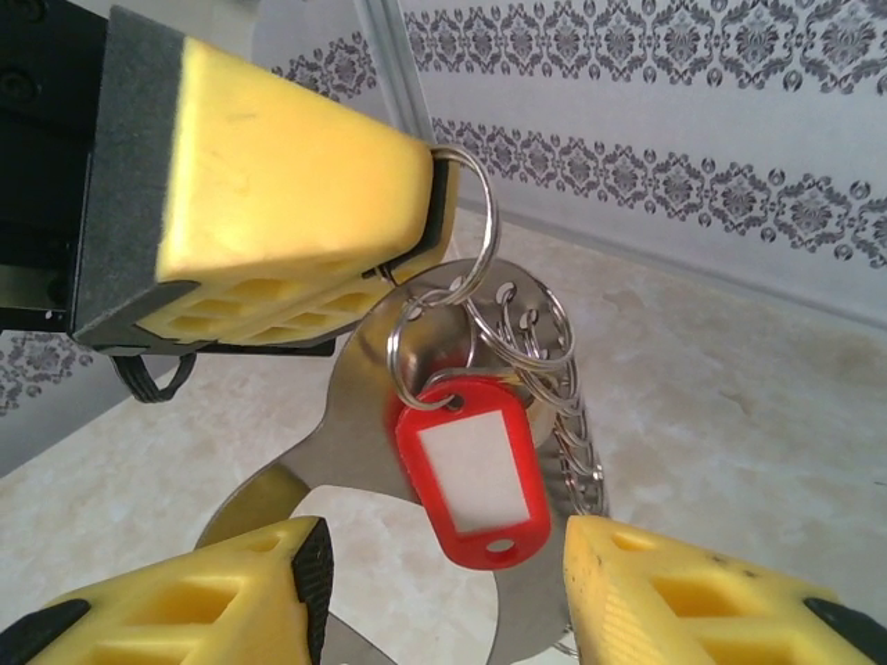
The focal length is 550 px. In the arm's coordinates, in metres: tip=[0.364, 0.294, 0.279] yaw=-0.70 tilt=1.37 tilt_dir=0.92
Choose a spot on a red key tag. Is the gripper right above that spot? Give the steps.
Red key tag: pixel (476, 478)
Spot straight below the gripper: (454, 558)
Offset right in the picture ≈ 0.007 m
Offset up in the picture ≈ 0.007 m
Picture right, in the arm's axes = (cos(yaw), sin(yaw)) = (cos(-0.70), sin(-0.70)) = (0.765, -0.644)
Picture up, in the arm's axes = (-sin(yaw), cos(yaw)) = (0.644, 0.765)
Move = offset right * picture right + offset up * picture up = 0.007 * (0.765, -0.644) + 0.007 * (0.644, 0.765) = (0.010, 0.001) m
Goal = tip + move = (0.364, 0.294) + (0.010, 0.001) = (0.374, 0.295) m
Distance to move = sqrt(0.010^2 + 0.001^2) = 0.010 m
Lined up (within 0.02 m)? 0.010 < 0.02, so yes
